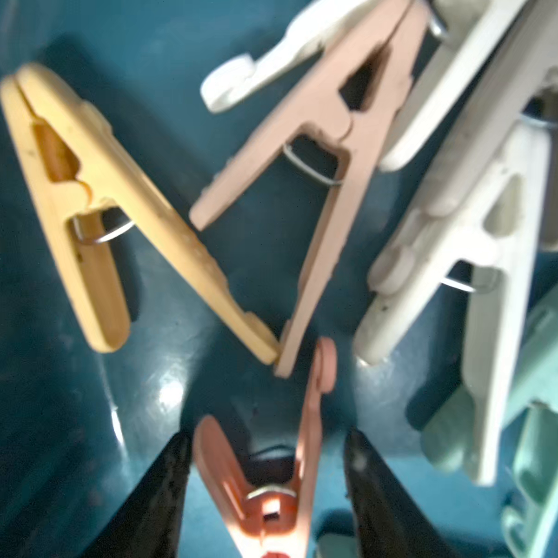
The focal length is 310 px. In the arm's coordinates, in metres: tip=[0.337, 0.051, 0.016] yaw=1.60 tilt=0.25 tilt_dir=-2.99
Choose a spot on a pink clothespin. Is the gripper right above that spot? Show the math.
Pink clothespin: pixel (267, 514)
Going straight down, the gripper lands at: (260, 450)
Error right in the image ~ 0.002 m
Error up in the image ~ -0.012 m
Image right, in the arm's axes = (cos(yaw), sin(yaw)) = (cos(1.60), sin(1.60)) = (-0.029, 1.000)
Image up, in the arm's axes = (-sin(yaw), cos(yaw)) = (-1.000, -0.029)
Move = error right * image right + error up * image up = 0.002 * (-0.029, 1.000) + (-0.012) * (-1.000, -0.029) = (0.012, 0.002) m
Target = tip + move = (0.337, 0.051) + (0.012, 0.002) = (0.349, 0.053) m
Length of the move = sqrt(0.012**2 + 0.002**2) = 0.012 m
Lined up (within 0.02 m)? 0.012 < 0.02, so yes
